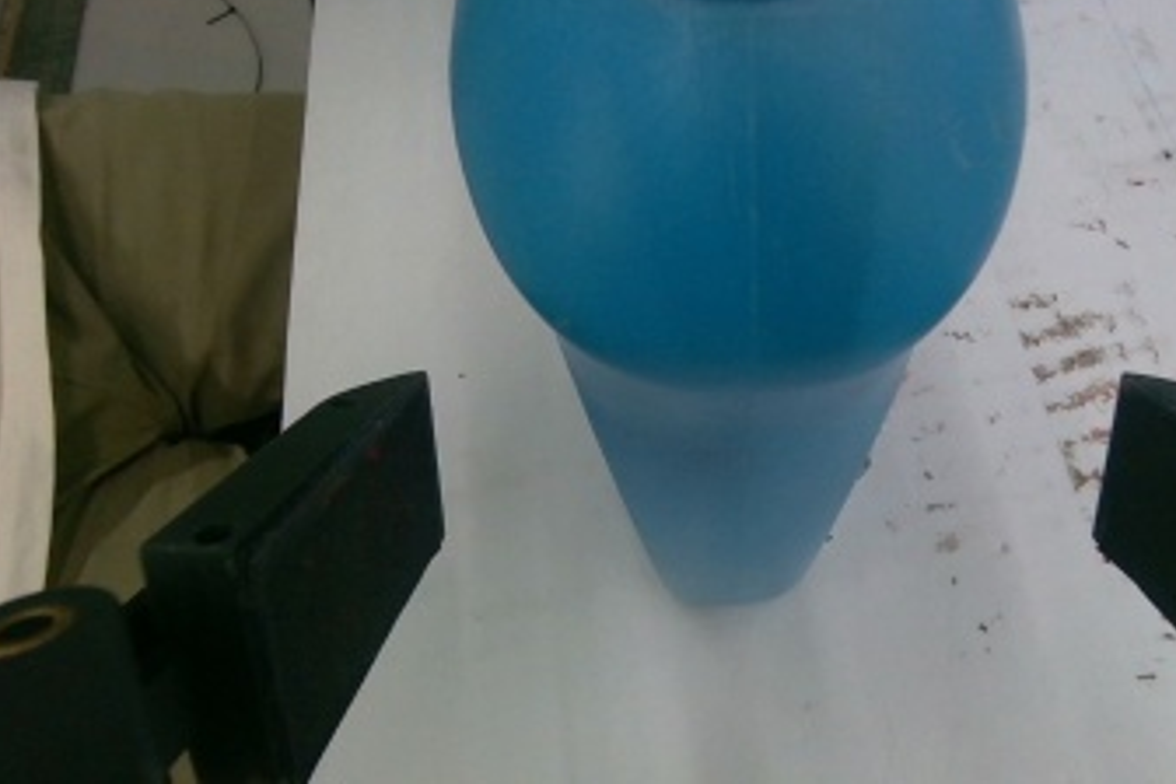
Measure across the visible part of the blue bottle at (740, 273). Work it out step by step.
Real size: about 3.7 cm
Edge pixels: (509, 273), (974, 273)
Size in pixels = 974 - 509 = 465 px
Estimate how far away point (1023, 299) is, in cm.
23.3
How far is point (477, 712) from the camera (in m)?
0.19
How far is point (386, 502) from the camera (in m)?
0.08
